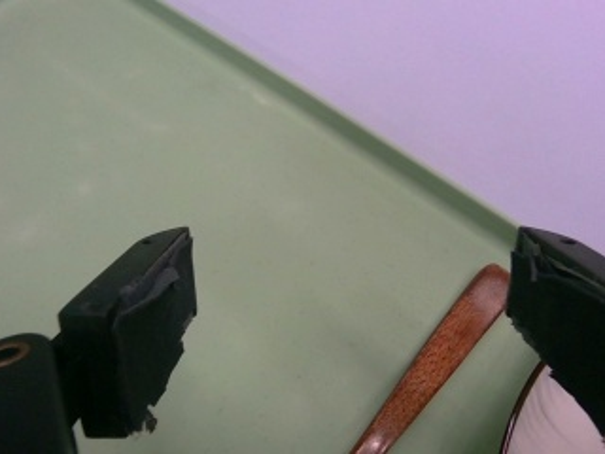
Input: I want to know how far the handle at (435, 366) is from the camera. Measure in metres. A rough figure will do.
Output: 0.15 metres
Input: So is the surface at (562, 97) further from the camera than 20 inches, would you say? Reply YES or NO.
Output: NO
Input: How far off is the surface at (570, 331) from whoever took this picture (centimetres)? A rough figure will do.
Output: 8 centimetres
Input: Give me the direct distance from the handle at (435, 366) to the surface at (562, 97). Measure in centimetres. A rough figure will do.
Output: 18 centimetres
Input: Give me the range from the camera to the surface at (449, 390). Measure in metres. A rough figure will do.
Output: 0.15 metres
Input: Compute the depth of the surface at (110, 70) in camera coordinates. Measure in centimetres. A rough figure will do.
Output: 24 centimetres
